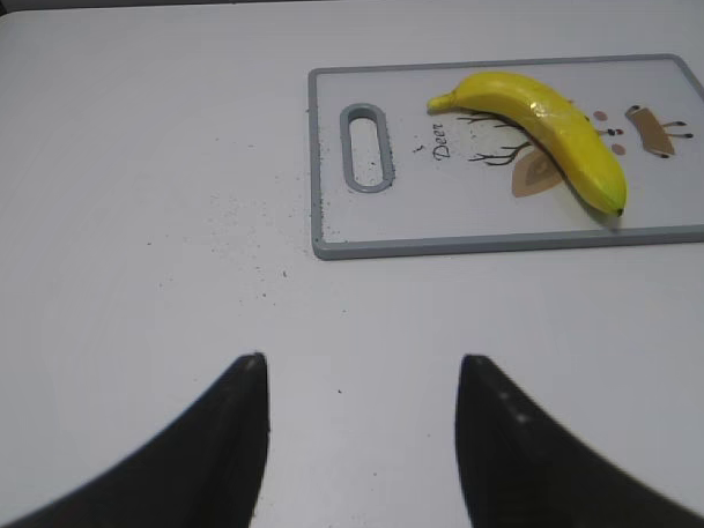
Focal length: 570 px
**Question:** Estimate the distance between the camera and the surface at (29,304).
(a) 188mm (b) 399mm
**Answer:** b

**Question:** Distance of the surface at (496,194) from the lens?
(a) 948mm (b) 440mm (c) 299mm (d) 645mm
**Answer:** b

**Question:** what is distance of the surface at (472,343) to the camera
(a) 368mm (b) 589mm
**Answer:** a

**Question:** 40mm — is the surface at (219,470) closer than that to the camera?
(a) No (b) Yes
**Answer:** a

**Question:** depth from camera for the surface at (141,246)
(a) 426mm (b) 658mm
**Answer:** a

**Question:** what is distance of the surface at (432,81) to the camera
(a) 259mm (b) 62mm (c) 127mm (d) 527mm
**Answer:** d

